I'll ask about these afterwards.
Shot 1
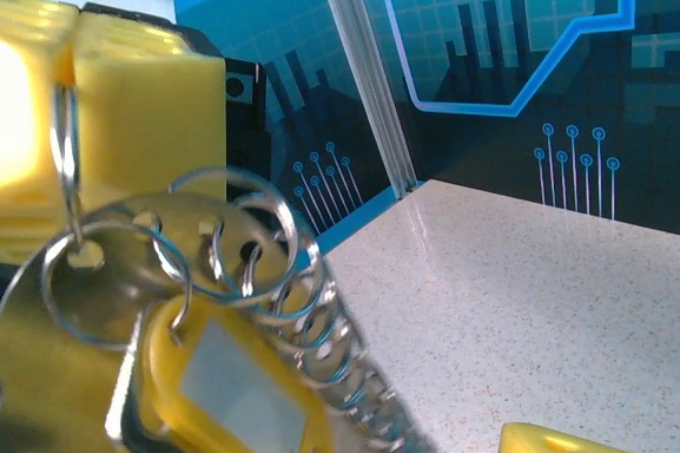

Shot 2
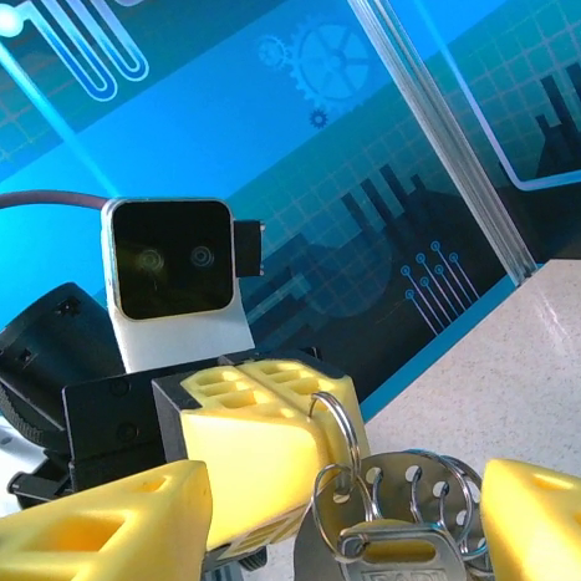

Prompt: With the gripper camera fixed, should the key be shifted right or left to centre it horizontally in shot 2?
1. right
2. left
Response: 2. left

